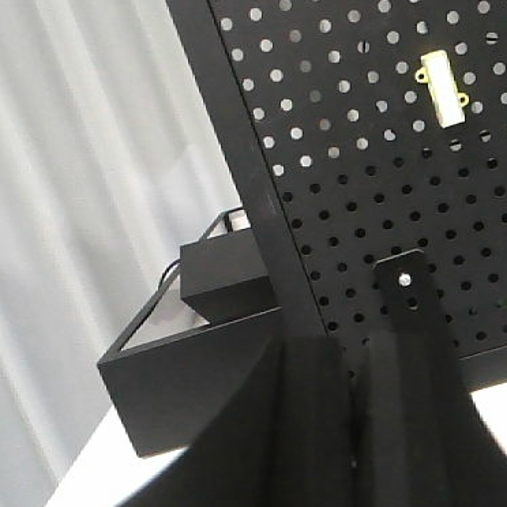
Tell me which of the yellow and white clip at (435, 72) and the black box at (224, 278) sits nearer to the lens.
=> The yellow and white clip
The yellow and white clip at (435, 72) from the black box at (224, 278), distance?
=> 19.0 cm
